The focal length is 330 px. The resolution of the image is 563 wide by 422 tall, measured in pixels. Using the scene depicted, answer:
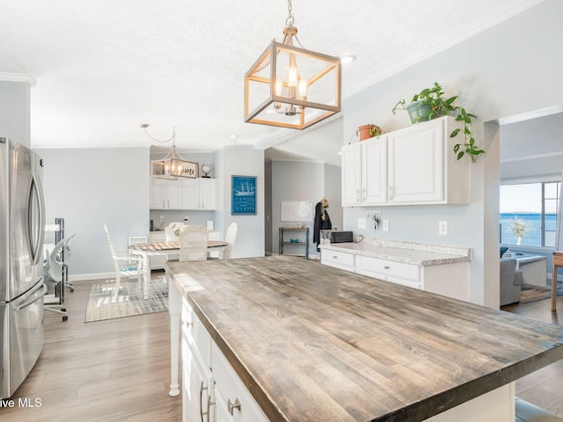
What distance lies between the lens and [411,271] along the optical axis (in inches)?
97.0

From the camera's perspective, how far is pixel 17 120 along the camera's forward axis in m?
2.87

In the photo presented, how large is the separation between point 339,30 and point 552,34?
4.38ft

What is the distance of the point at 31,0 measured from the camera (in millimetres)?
1923

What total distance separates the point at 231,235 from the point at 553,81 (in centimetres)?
401

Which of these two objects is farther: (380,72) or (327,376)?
(380,72)

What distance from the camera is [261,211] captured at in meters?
6.86

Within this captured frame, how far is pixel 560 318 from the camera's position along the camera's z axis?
3.92 m

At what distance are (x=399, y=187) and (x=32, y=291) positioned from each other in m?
3.06

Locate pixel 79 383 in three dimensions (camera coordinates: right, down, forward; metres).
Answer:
(-1.45, 1.24, 2.29)

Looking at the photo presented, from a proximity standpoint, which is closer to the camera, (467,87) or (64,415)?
(64,415)

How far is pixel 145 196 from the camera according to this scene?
6.18 meters

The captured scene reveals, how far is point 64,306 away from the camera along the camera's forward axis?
407cm

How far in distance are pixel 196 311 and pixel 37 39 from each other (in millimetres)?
2476

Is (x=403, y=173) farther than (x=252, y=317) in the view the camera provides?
Yes

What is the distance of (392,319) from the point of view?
108 cm

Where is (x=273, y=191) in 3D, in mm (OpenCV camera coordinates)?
(-220, -520, 8569)

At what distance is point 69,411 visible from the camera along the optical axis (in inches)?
77.9

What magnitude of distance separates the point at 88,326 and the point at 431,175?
366 cm

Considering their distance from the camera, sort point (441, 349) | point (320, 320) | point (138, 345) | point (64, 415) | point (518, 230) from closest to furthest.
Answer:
1. point (441, 349)
2. point (320, 320)
3. point (64, 415)
4. point (138, 345)
5. point (518, 230)

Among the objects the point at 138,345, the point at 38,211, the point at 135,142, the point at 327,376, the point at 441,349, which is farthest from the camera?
the point at 135,142

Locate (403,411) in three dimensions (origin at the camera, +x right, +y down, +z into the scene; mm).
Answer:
(215, 356, 588)

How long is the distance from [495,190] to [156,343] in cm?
318
